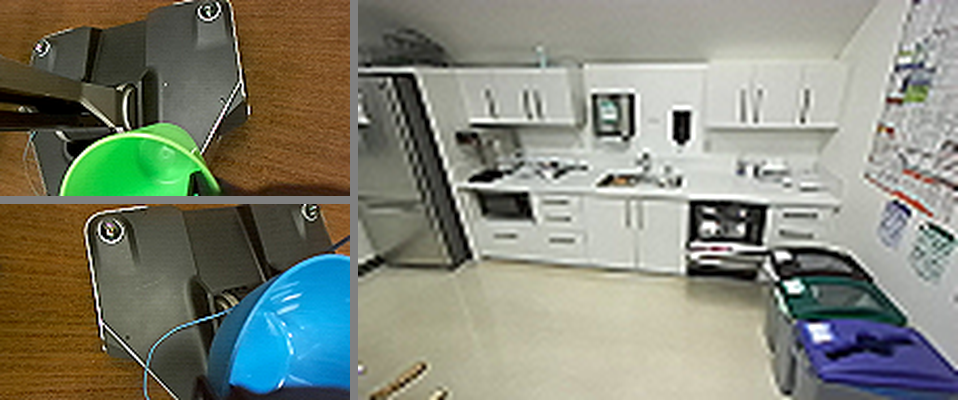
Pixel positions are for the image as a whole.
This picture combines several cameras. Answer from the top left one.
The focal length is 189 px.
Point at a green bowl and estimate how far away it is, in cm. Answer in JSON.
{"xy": [140, 167], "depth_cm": 17.5}
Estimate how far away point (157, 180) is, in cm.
17.4
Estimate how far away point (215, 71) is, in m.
0.43
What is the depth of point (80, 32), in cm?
59.0
